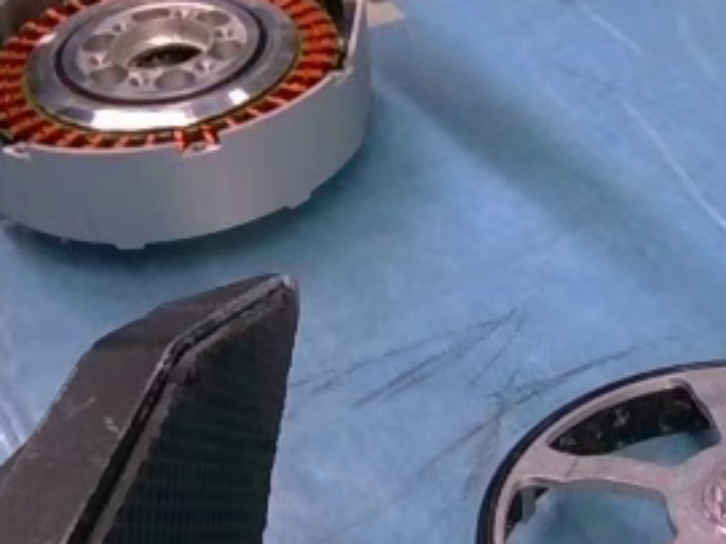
Which has the lower depth value, the point at (x=435, y=103) or the point at (x=212, y=405)? point at (x=212, y=405)
How far into the scene is the point at (x=566, y=12), counting from the camera (m)? Digits only. 0.30
Ranking the point at (x=585, y=451) and the point at (x=448, y=266) by distance from the camera, which comes out farther? point at (x=448, y=266)
0.17 m — is the point at (x=218, y=507) closer than that to the camera? Yep.
What's the range from the camera to the point at (x=397, y=301) (m)? Digits only. 0.22
